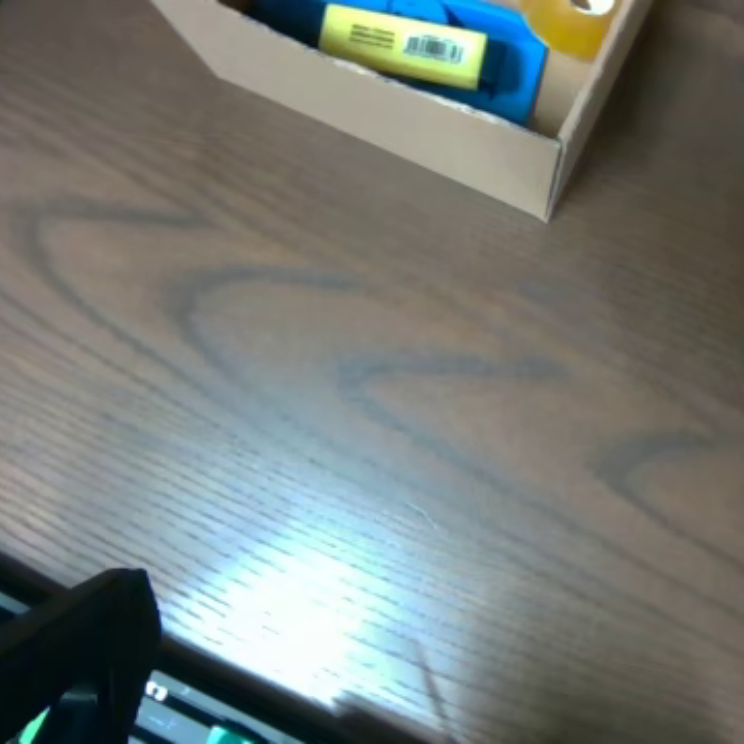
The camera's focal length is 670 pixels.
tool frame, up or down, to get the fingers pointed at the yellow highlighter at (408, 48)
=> up
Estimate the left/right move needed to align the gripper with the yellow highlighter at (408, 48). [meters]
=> left: 0.027 m
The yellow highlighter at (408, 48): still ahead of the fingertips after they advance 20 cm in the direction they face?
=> yes
